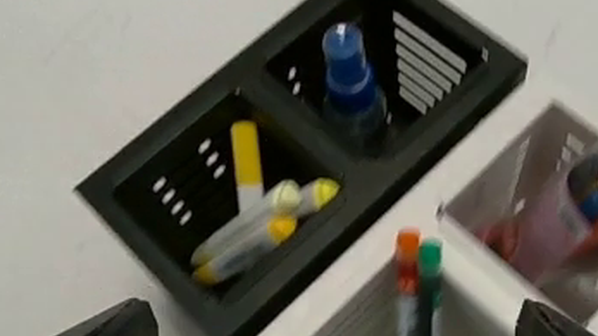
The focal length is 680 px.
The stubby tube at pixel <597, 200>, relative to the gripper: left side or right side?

Right.

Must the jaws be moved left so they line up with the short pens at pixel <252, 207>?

Yep.

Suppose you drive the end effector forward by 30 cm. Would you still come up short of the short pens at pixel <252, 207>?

Nope.

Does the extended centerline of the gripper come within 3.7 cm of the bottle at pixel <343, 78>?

Nope.

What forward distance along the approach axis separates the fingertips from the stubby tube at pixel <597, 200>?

Approx. 9.5 cm.

